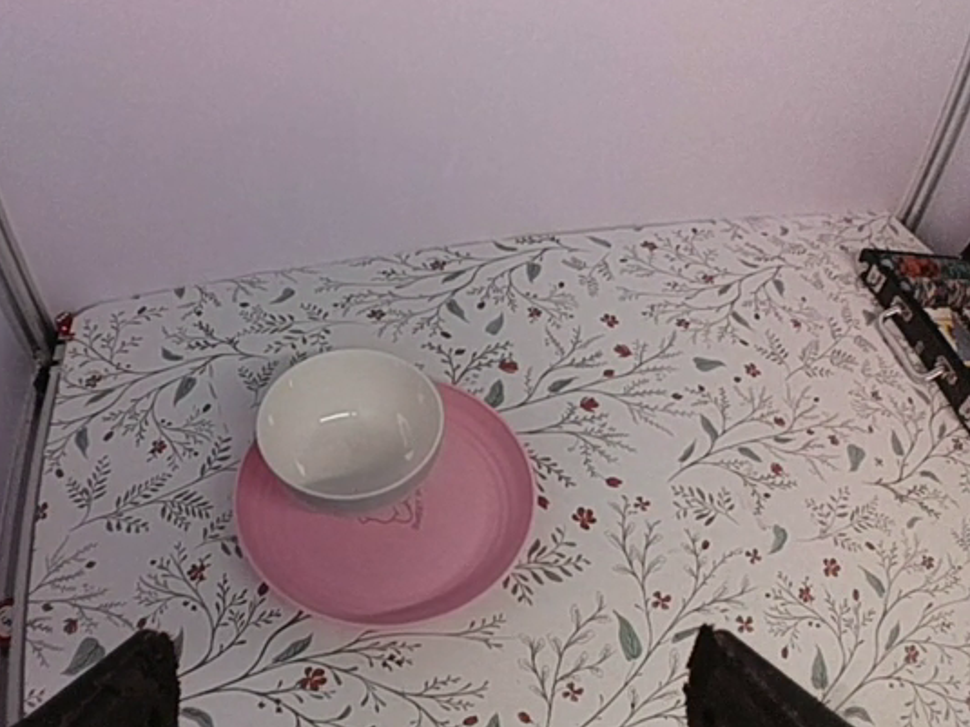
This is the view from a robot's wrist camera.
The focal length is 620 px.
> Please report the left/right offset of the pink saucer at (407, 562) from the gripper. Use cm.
1.6 cm left
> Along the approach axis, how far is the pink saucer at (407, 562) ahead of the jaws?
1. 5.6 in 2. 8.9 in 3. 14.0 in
2
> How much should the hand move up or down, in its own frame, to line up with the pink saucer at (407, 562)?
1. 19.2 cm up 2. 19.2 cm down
2
